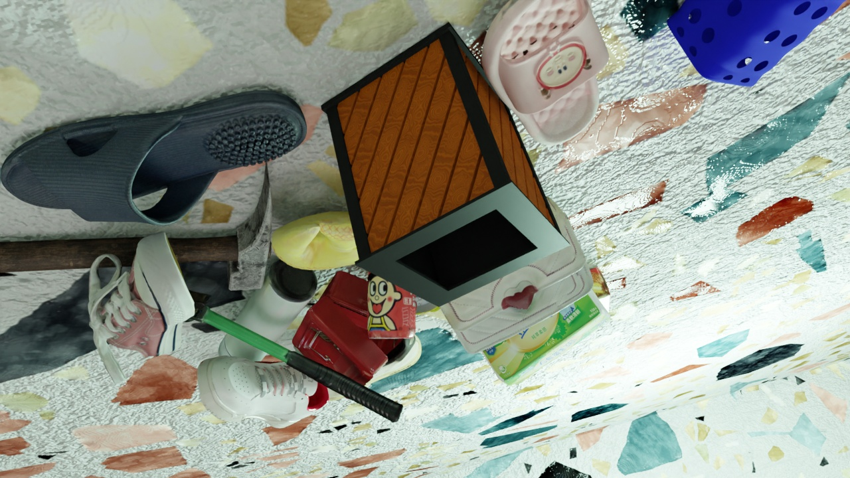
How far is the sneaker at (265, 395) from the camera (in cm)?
84.4
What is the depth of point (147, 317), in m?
0.581
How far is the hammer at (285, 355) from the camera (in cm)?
76.0
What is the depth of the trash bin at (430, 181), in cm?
55.4
